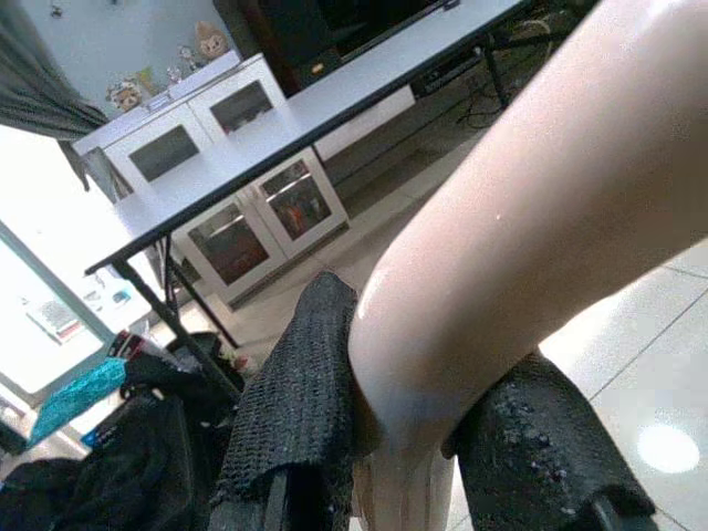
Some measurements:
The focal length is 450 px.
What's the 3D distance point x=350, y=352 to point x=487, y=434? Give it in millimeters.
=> about 22mm
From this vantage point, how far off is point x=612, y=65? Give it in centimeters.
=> about 6cm
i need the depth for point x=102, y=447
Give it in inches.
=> about 42in
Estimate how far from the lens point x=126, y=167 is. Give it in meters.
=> about 1.48m
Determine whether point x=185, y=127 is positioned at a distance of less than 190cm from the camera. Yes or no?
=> yes
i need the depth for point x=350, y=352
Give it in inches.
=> about 3in
